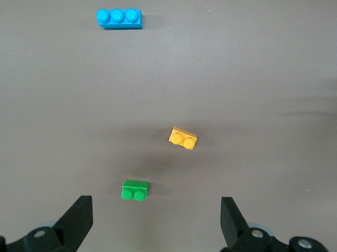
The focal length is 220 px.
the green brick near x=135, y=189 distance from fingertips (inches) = 16.1
